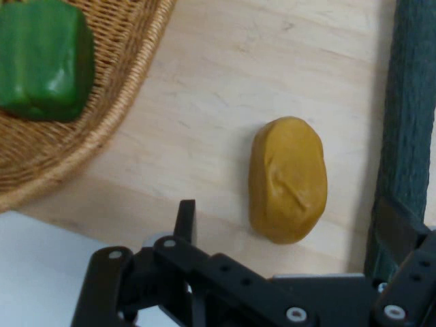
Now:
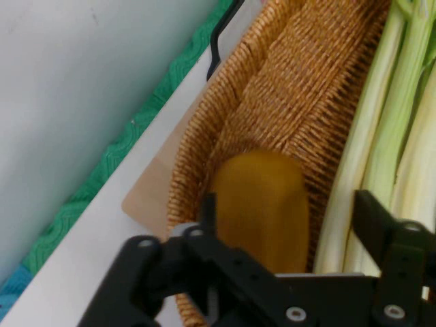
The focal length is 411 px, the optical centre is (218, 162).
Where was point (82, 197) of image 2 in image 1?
out of view
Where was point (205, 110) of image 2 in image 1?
out of view
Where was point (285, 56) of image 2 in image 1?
out of view
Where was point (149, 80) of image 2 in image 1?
out of view
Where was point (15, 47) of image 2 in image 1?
out of view
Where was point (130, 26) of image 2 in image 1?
out of view
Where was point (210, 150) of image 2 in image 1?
out of view
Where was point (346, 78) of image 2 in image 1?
out of view
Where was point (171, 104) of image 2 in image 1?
out of view
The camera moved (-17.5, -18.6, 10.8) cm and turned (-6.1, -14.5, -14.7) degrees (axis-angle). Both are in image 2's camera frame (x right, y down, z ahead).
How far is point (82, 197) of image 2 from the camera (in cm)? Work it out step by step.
In image 1: out of view, so can't triangulate
Depth ~ 55.7 cm
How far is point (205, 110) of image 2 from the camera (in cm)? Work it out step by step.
In image 1: out of view, so can't triangulate
Depth ~ 22.0 cm
